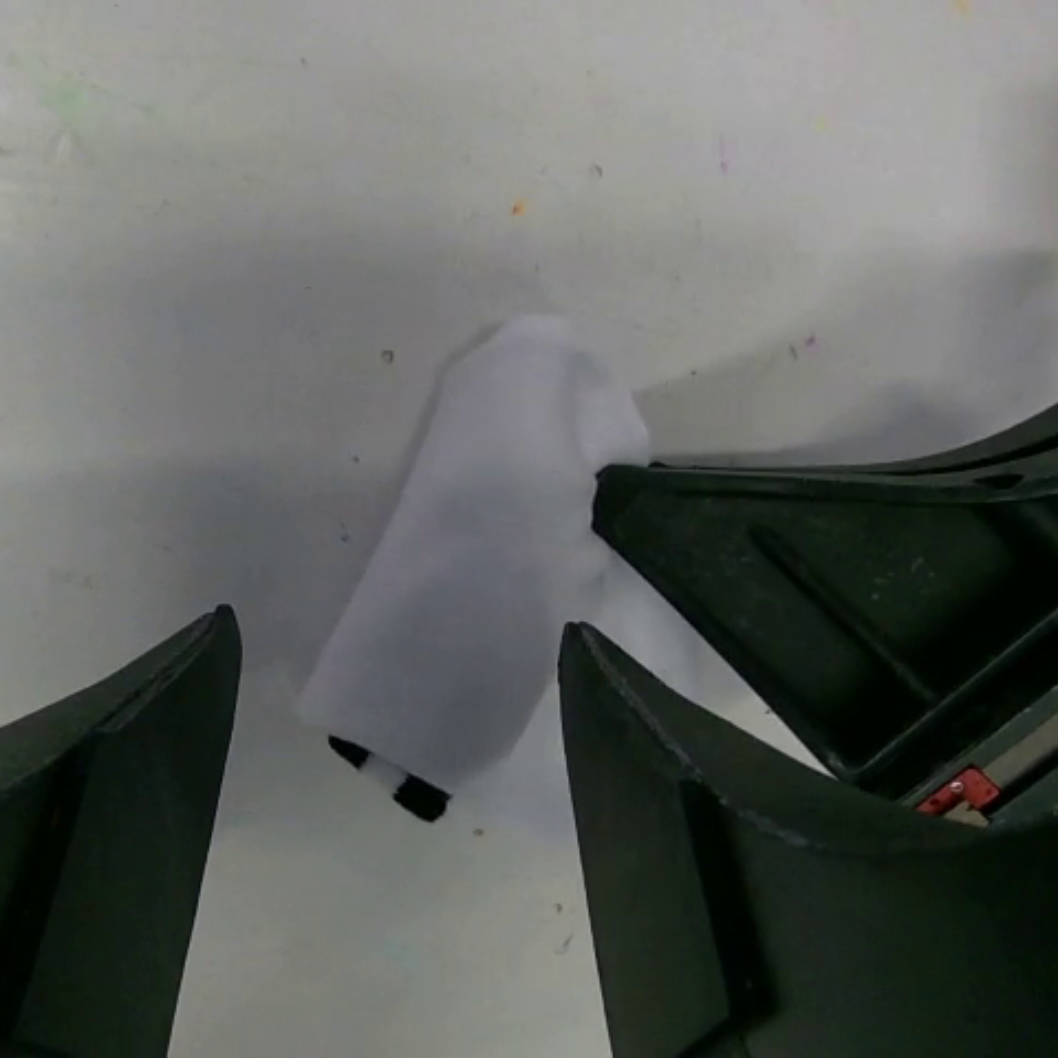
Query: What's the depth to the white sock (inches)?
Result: 8.1 inches from the camera.
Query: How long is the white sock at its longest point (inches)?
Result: 4.6 inches end to end.
